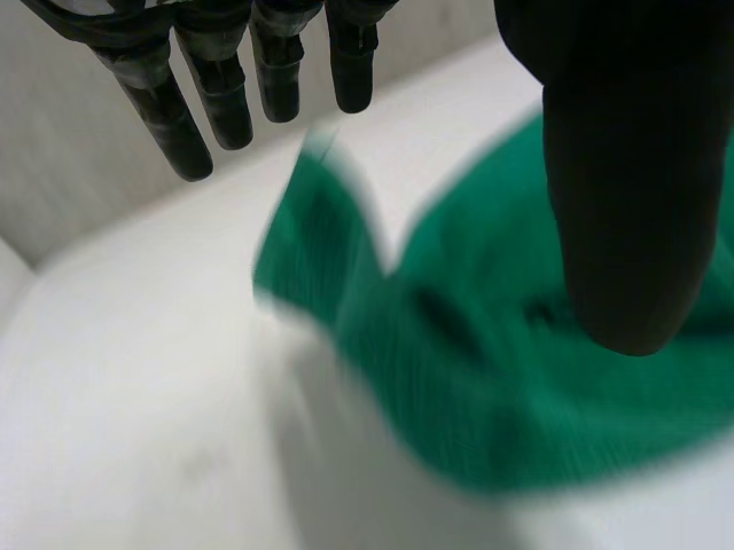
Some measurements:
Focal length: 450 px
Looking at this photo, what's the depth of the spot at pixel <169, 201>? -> 728 mm
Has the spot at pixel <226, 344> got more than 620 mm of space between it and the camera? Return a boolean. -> false
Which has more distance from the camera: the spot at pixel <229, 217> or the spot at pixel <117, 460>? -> the spot at pixel <229, 217>
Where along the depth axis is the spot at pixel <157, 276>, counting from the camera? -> 514 mm
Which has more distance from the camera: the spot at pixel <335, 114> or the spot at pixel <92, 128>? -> the spot at pixel <335, 114>
